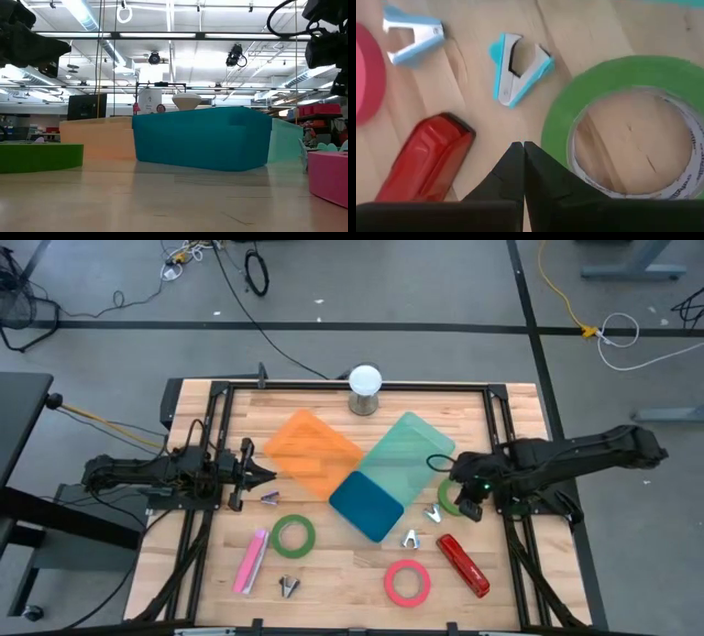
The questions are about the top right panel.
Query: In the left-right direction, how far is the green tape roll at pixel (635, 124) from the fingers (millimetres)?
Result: right: 85 millimetres
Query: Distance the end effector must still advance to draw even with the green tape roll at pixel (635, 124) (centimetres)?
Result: 5.9 centimetres
